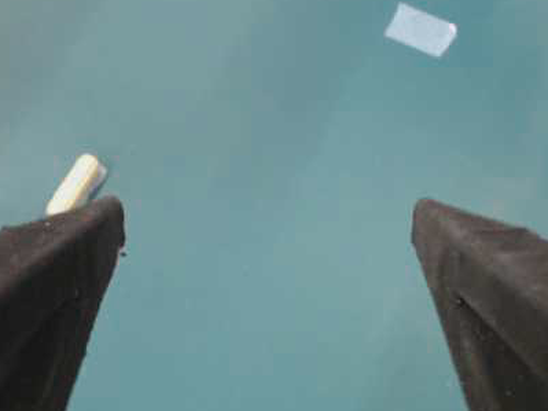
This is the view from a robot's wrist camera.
Give the pixel coordinates of the rod.

(77, 183)

Estimate, in the real 3D scene, the distance from the surface at (497, 131) to the surface at (143, 275). (Unit: inches) Roughly is fine.

approx. 6 inches

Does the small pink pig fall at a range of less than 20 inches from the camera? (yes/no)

not in view

